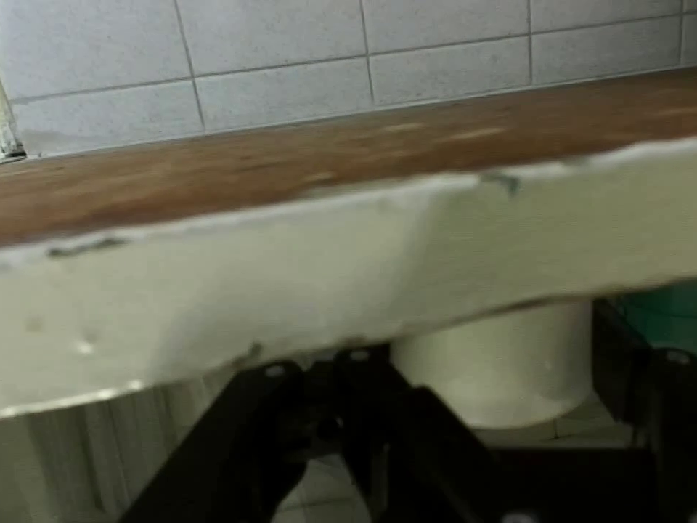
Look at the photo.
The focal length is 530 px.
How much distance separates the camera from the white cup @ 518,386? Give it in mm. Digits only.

130

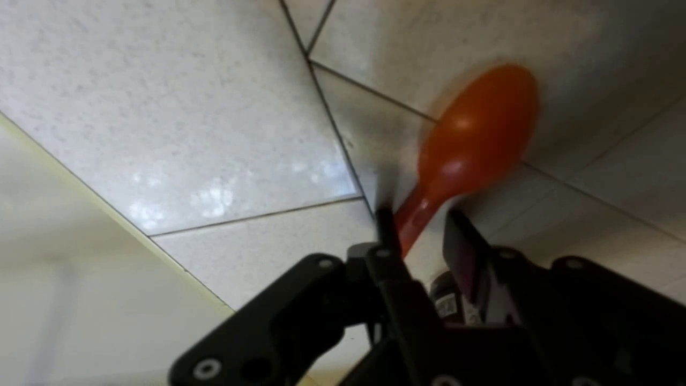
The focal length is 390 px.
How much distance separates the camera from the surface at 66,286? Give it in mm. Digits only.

519

